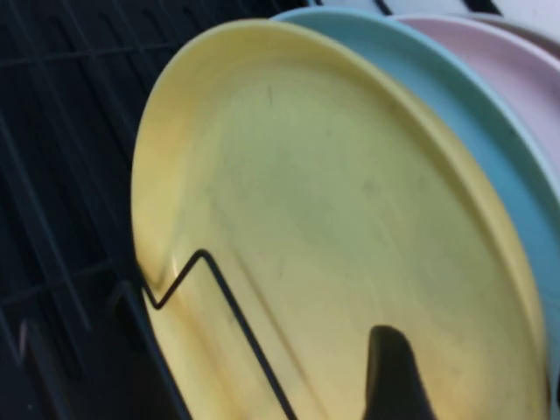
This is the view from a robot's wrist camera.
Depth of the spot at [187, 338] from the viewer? About 256mm.
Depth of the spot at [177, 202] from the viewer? About 246mm.
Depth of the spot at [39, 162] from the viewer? About 301mm.
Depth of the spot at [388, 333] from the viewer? About 107mm.
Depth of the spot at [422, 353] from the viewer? About 163mm.
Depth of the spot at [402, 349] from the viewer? About 100mm.
